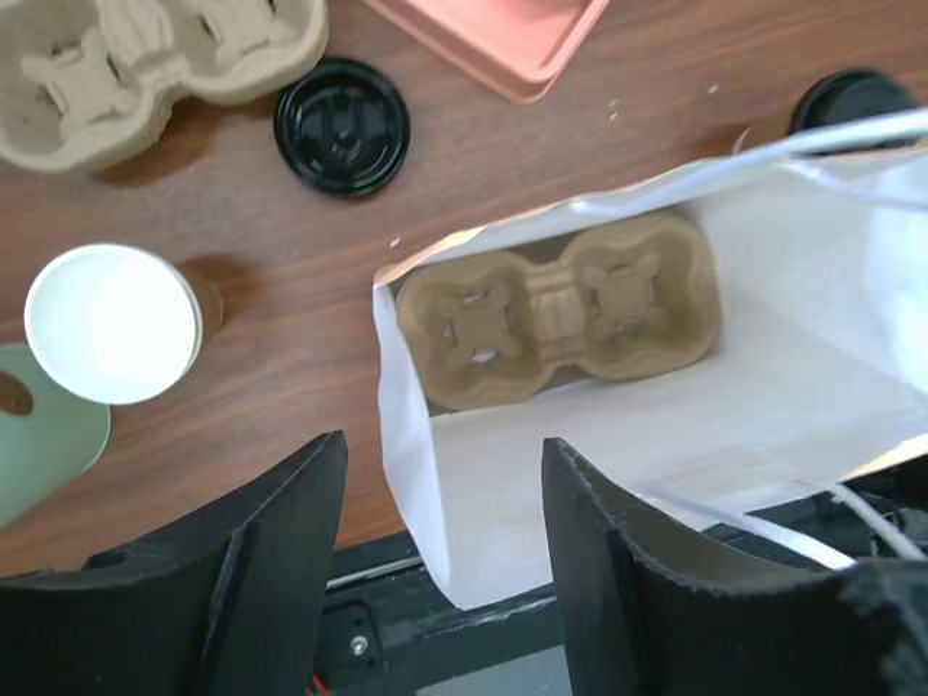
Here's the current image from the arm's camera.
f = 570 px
You're trying to reach the spare carrier at <160, 65>. Move left or right? left
Looking down the gripper's axis, how far ahead of the tips is the spare carrier at <160, 65> (cm)? 26.5
